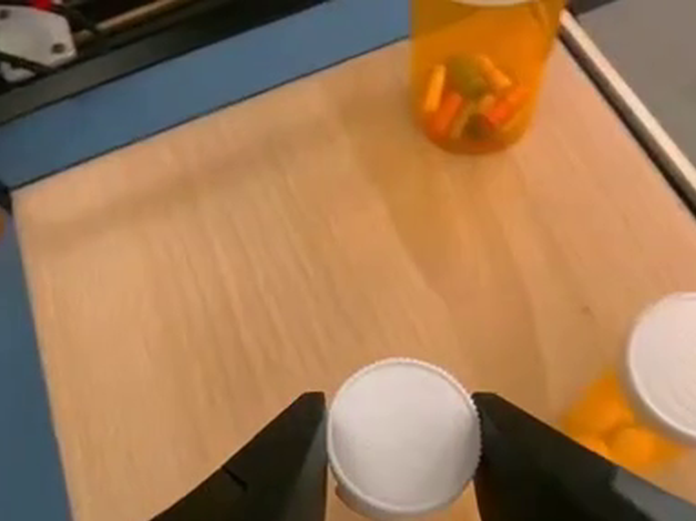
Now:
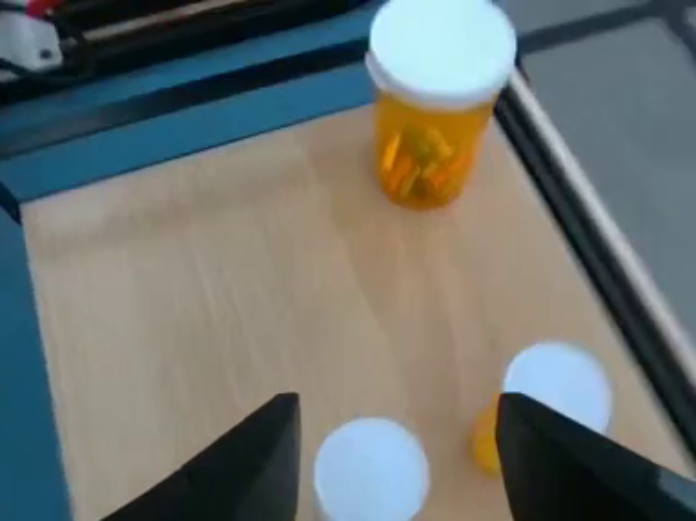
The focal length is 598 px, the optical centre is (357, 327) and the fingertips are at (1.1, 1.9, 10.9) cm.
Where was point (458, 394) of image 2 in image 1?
[543, 371]
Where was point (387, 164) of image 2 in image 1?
[431, 105]
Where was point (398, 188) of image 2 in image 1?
[447, 131]
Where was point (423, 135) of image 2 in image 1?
[472, 64]
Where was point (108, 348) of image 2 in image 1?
[113, 348]
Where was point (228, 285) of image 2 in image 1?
[250, 262]
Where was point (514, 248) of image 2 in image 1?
[601, 191]
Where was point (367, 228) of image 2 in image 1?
[411, 183]
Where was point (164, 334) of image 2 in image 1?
[177, 326]
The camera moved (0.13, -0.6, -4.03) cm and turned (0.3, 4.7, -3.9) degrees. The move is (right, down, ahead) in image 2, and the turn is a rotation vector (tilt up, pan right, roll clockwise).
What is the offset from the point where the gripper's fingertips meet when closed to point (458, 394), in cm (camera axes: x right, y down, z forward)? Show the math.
Match in image 1: (543, 371)
Lens distortion: small
With the camera's turn undone = (543, 371) rotated by (-0.3, -4.7, 3.9) degrees = (487, 384)
Shift in x = 487 − 458 = 29 px
Pixels from centre = 487 − 357 = 130 px
Depth = (focal length × move right − pixels from centre × move ahead) / shift = (598 × 0.13 − 130 × (-4.03)) / 29 = (77.74 − (-523.9)) / 29 = 601.64 / 29 = 20.7 cm
Right of the camera = (x − centre x) × depth / focal length = (458 − 357) × 20.7 / 598 = 3.5 cm
Down from the camera = (y − centre y) × depth / focal length = (394 − 327) × 20.7 / 598 = 2.3 cm
Offset = (right, down, depth) − fingertips = (3.5, 2.3, 20.7) − (1.1, 1.9, 10.9) = (2.4, 0.4, 9.8) cm
Between the fingers? no
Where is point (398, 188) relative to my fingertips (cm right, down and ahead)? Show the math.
Match in image 1: (447, 131)
Lens distortion: small
With the camera's turn undone = (447, 131) rotated by (-0.3, -4.7, 3.9) degrees = (410, 141)
Shift in y = 141 − 188 = -47 px
Pixels from centre = 141 − 327 = -186 px
Depth = (focal length × move down − pixels from centre × move ahead) / shift = (598 × (-0.6) − (-186) × (-4.03)) / (-47) = (-358.8 − 749.58) / (-47) = -1108.38 / (-47) = 23.6 cm
Right of the camera = (x − centre x) × depth / focal length = (398 − 357) × 23.6 / 598 = 1.6 cm
Down from the camera = (y − centre y) × depth / focal length = (188 − 327) × 23.6 / 598 = -5.5 cm
Offset = (right, down, depth) − fingertips = (1.6, -5.5, 23.6) − (1.1, 1.9, 10.9) = (0.5, -7.4, 12.7) cm
Between the fingers? no
